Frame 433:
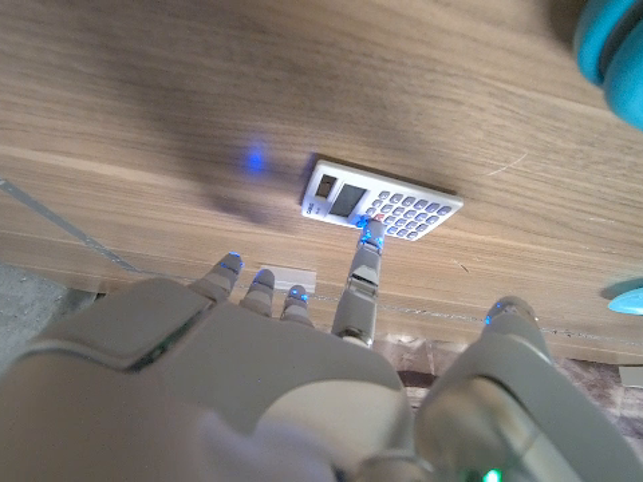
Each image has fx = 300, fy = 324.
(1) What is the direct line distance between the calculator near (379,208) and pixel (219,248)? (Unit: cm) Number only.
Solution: 18.2
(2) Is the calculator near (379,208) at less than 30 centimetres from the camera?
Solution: yes
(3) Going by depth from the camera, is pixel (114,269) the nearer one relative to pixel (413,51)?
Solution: no
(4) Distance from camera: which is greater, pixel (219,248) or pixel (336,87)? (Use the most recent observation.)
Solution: pixel (219,248)
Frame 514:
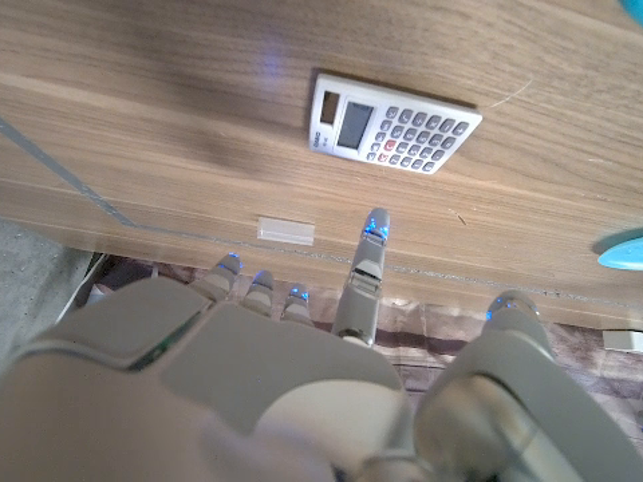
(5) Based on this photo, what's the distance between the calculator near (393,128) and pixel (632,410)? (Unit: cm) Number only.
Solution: 103.4
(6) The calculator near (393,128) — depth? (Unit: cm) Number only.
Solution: 16.2
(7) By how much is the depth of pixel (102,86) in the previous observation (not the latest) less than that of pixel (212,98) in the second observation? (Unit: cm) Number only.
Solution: 3.9
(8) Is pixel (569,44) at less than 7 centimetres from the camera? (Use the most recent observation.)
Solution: no
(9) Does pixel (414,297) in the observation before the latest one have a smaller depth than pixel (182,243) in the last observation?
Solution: yes
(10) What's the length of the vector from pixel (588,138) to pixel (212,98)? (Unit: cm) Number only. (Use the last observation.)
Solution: 20.8
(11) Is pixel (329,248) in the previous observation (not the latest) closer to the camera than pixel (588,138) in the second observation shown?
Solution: no
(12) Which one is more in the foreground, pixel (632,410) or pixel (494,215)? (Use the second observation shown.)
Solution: pixel (494,215)
